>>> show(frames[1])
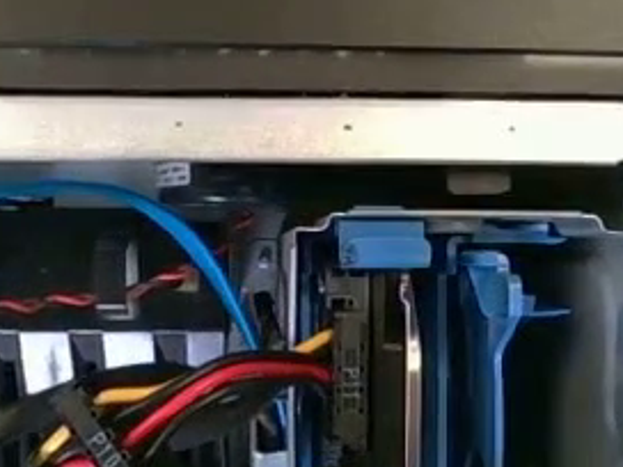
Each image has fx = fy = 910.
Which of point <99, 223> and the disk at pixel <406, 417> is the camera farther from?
Point <99, 223> is further.
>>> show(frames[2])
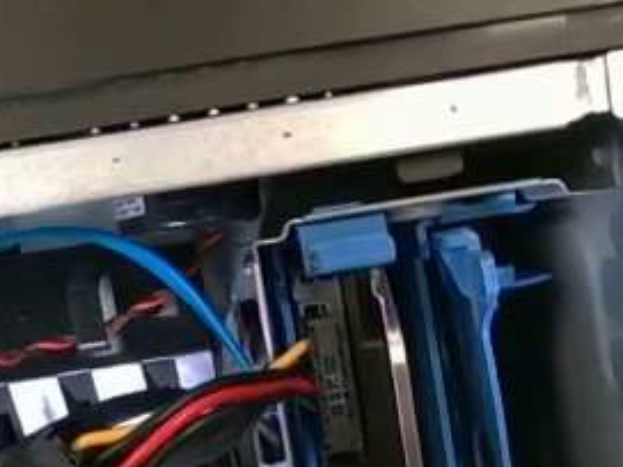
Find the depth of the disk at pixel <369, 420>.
17.0 cm or so.
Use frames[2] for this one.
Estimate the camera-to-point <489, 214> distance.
It's 19.5 cm away.
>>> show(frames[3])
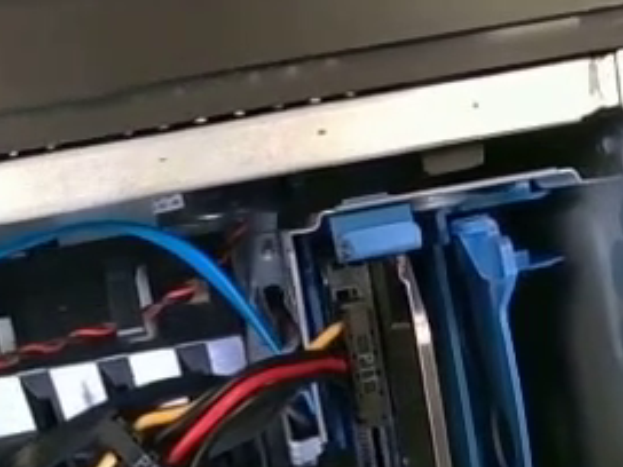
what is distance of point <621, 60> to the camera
Looks like 16.7 cm.
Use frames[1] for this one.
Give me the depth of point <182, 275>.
21.7 cm from the camera.
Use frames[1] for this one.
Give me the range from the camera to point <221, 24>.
Maybe 15.2 cm.
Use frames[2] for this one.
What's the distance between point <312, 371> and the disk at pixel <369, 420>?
Approximately 1.7 cm.
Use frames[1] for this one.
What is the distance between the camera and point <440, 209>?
Point <440, 209> sits about 17.5 cm away.
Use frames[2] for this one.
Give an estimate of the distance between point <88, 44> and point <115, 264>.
I'd say 7.5 cm.
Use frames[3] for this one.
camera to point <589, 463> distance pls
Estimated at 23.7 cm.
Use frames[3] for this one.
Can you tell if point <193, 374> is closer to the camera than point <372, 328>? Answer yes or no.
no
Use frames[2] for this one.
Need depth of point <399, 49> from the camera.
I'd estimate 15.2 cm.
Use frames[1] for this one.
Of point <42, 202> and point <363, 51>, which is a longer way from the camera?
Point <42, 202>, it's more distant.
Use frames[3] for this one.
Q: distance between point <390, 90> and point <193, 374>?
That's roughly 10.3 cm.
